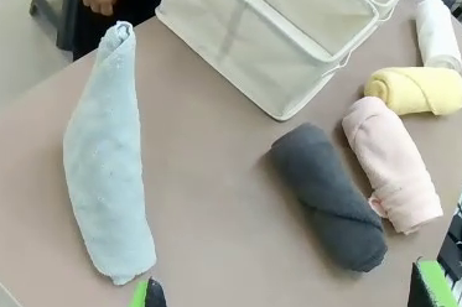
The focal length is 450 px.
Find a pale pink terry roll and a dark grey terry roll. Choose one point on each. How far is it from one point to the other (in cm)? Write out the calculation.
Pale pink terry roll: at (406, 198), depth ≈ 61.2 cm
Dark grey terry roll: at (343, 219), depth ≈ 54.8 cm
Difference across the image ≈ 11.1 cm
Depth difference = 61.2 − 54.8 = 6.4 cm
Total distance = √(difference across the image² + depth difference²) = √(11.1² + 6.4²) = 12.8 cm
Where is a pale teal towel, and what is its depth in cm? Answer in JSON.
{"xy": [103, 130], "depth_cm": 40.7}
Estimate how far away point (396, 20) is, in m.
0.959
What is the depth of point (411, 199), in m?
0.609
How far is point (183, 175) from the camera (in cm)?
57.1
